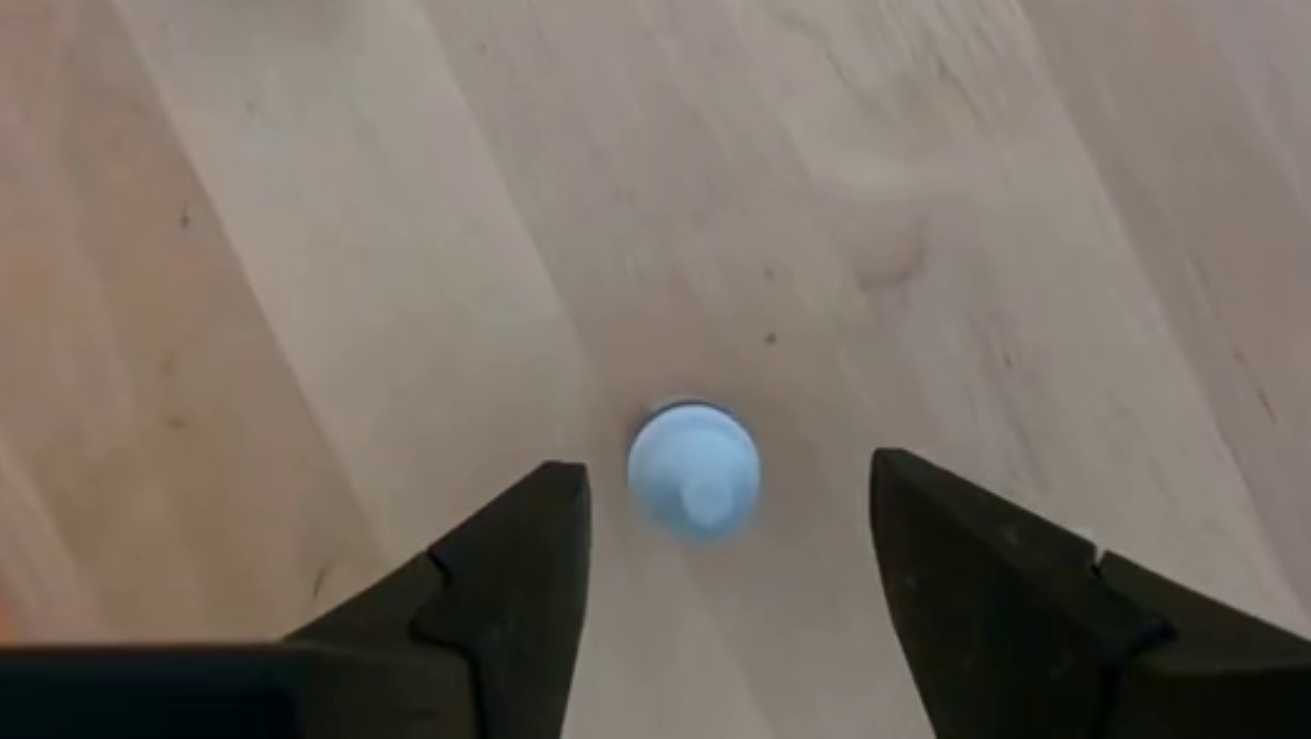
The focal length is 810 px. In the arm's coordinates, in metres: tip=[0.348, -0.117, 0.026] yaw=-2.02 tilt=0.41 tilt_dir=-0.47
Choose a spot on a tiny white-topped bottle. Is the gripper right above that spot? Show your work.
Tiny white-topped bottle: pixel (669, 476)
Where the gripper would land: (733, 479)
Offset right in the picture ≈ -0.008 m
Offset up in the picture ≈ 0.001 m
Picture right, in the arm's axes = (cos(yaw), sin(yaw)) = (cos(-2.02), sin(-2.02)) = (-0.434, -0.901)
Picture up, in the arm's axes = (-sin(yaw), cos(yaw)) = (0.901, -0.434)
Move = offset right × picture right + offset up × picture up = -0.008 × (-0.434, -0.901) + 0.001 × (0.901, -0.434) = (0.004, 0.007) m
Target = tip + move = (0.348, -0.117) + (0.004, 0.007) = (0.352, -0.110) m
Length of the move = √(0.004² + 0.007²) = 0.008 m
Lined up (within 0.02 m)? 0.008 < 0.02, so yes
